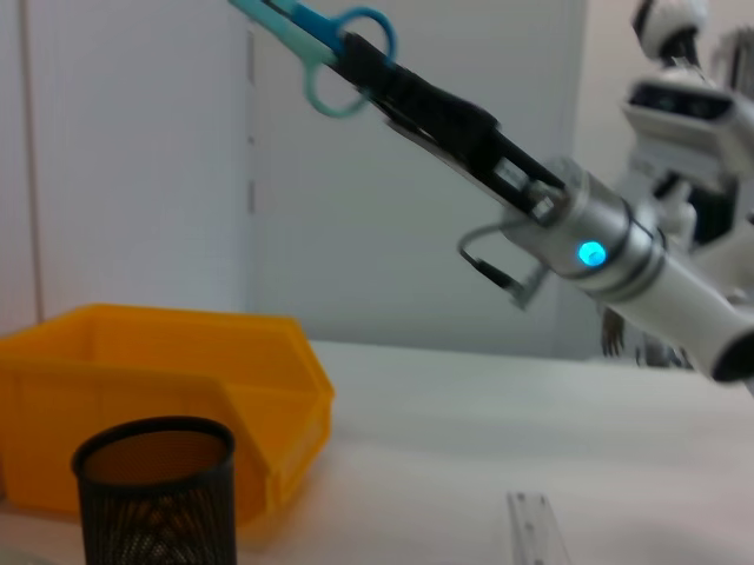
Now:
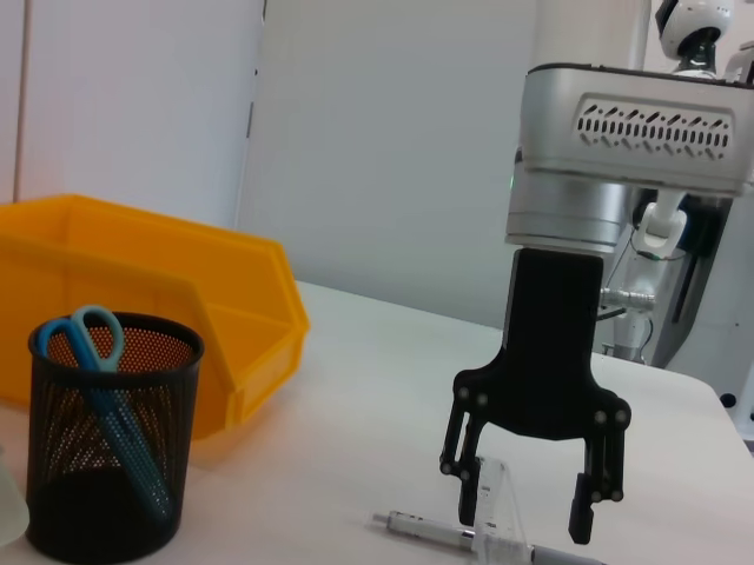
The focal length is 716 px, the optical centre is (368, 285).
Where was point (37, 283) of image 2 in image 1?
[72, 400]
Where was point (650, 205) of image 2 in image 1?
[660, 205]
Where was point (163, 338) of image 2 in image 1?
[195, 436]
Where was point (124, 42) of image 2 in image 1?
[121, 154]
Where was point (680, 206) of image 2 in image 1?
[689, 200]
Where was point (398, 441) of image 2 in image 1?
[437, 494]
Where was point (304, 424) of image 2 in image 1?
[343, 490]
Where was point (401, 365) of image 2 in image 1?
[430, 413]
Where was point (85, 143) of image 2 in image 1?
[98, 253]
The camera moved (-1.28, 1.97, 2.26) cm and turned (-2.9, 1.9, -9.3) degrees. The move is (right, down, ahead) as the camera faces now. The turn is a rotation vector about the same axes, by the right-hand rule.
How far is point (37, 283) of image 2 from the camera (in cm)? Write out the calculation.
Same point in image 1: (72, 400)
Lens distortion: small
With the camera's turn undone = (72, 400) rotated by (2.9, -1.9, 9.3) degrees = (34, 313)
Disparity in y = 313 - 283 = 30 px
Pixels from centre = 313 - 285 = 28 px
Depth = (focal length * move down - pixels from centre * move ahead) / disparity = (716 * 1.97 - 28 * 2.26) / 30 = (1410.52 - 63.28) / 30 = 1347.24 / 30 = 44.9 cm
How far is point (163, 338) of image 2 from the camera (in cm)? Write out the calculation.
Same point in image 1: (195, 436)
Lens distortion: small
With the camera's turn undone = (195, 436) rotated by (2.9, -1.9, 9.3) degrees = (152, 368)
Disparity in y = 368 - 338 = 30 px
Pixels from centre = 368 - 285 = 83 px
Depth = (focal length * move down - pixels from centre * move ahead) / disparity = (716 * 1.97 - 83 * 2.26) / 30 = (1410.52 - 187.58) / 30 = 1222.94 / 30 = 40.8 cm
